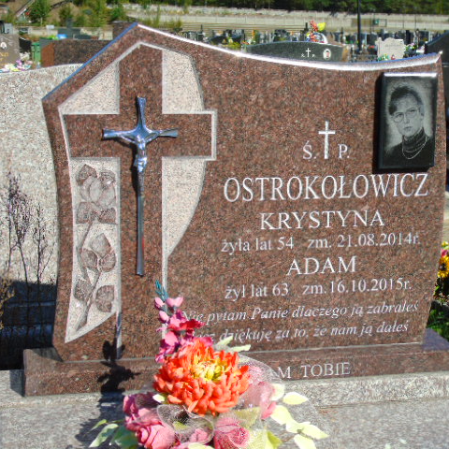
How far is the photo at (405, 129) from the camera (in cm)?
310.3
